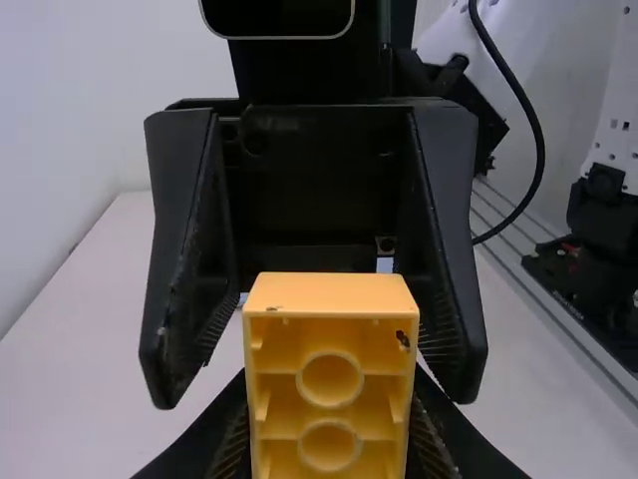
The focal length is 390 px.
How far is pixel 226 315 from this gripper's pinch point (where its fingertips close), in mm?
41

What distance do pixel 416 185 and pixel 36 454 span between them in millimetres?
427

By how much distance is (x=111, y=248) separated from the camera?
0.663 m

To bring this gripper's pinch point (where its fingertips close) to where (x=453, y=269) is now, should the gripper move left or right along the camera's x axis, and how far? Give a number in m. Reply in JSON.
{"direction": "right", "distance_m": 0.025}

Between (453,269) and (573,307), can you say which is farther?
(573,307)

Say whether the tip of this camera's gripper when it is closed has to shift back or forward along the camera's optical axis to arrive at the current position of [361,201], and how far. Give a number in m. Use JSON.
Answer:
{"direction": "forward", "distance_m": 0.039}

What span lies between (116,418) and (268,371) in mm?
393

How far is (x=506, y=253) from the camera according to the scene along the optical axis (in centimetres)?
60.2

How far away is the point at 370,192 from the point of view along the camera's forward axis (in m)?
0.132

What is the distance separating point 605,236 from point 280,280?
41.2 cm

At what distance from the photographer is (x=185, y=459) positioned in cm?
5.5

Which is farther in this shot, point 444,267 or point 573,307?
point 573,307

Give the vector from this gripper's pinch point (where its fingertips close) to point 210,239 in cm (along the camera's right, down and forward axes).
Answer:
(-3.2, -3.6, 1.2)

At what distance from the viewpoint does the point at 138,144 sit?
0.807 m

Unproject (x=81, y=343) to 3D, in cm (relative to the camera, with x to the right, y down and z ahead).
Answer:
(-29.9, 12.2, 46.7)

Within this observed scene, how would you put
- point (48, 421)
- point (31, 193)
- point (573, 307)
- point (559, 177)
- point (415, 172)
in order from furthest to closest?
point (559, 177) > point (31, 193) > point (573, 307) > point (48, 421) > point (415, 172)

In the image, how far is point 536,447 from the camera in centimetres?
35.0

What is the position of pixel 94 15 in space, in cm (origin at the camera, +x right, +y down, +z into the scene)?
(-41.3, -40.3, 68.2)

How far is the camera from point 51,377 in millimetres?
421

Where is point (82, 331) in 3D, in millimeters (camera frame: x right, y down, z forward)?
(-309, 111, 485)

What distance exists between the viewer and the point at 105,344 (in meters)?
0.465

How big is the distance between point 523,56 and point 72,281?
2.073 feet

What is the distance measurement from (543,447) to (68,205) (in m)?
0.777

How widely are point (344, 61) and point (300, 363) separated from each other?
0.335 ft

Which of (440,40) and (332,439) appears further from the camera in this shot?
(440,40)

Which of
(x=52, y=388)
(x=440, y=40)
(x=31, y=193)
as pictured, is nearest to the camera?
(x=440, y=40)

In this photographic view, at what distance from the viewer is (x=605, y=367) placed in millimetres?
415
